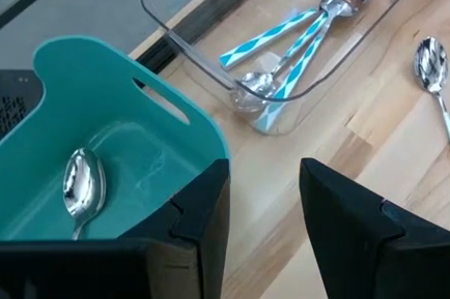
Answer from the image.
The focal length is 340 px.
1. From where this photo was taken, how far away is the teal bin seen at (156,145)?
33.0 cm
2. How far off are the gripper fingertips from the spoon seen at (430,61)?
29.5 cm
3. What left-right shift would put the TCP in line with the teal bin?
left by 8.8 cm
